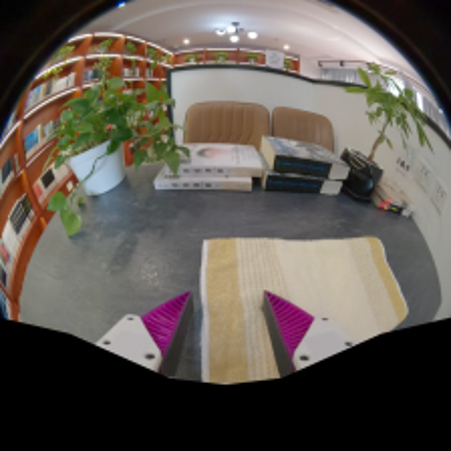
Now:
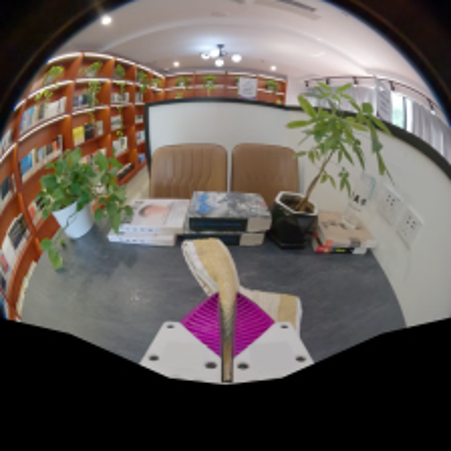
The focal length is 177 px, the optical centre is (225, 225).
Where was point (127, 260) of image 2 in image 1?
[191, 208]
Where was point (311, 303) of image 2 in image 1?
[391, 251]
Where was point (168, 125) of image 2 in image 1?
[192, 90]
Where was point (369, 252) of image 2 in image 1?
[410, 216]
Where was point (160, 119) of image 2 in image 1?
[183, 84]
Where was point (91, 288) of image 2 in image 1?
[135, 252]
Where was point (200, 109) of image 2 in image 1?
[227, 75]
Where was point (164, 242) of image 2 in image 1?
[238, 185]
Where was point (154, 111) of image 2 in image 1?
[176, 76]
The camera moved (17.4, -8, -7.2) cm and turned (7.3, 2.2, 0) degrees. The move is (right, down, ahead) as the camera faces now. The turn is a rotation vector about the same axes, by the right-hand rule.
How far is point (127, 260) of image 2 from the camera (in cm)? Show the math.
In image 1: (191, 208)
Lens distortion: too large to triangulate
Depth by eye ≈ 39.4 cm
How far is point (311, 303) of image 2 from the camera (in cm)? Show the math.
In image 1: (391, 251)
Lens distortion: too large to triangulate
Depth by eye ≈ 32.4 cm
